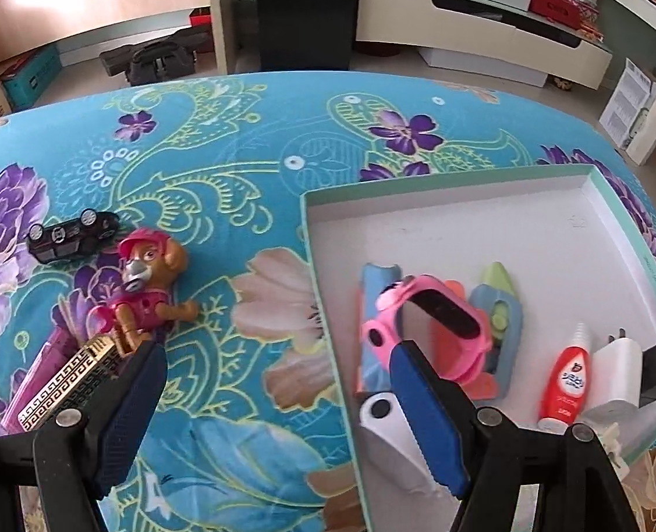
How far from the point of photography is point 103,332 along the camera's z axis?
158 millimetres

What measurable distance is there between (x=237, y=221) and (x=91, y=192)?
130 mm

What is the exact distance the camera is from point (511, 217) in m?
0.26

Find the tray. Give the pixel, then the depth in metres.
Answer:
[452, 190], 0.248 metres

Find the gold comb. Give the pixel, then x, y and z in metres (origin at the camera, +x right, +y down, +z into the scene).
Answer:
[74,385], at (-0.135, 0.068, 0.151)

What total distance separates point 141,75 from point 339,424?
45.88 inches

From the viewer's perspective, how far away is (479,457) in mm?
69

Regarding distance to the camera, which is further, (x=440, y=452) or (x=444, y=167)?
(x=444, y=167)

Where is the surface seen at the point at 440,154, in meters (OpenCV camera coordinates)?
(0.099, -0.094, 0.287)

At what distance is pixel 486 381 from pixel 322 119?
24.2 centimetres

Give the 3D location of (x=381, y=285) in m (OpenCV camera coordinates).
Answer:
(0.026, 0.010, 0.173)

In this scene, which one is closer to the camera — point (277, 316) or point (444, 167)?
point (277, 316)

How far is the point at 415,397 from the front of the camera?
98mm

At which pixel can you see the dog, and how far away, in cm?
[144,289], 17.6 cm

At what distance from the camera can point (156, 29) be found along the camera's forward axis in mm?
1155

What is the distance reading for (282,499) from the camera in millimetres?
150

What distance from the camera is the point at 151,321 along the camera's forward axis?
0.581 ft

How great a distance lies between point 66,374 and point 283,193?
0.19 metres

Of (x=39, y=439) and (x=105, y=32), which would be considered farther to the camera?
(x=105, y=32)

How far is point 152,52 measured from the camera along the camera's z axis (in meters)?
0.77
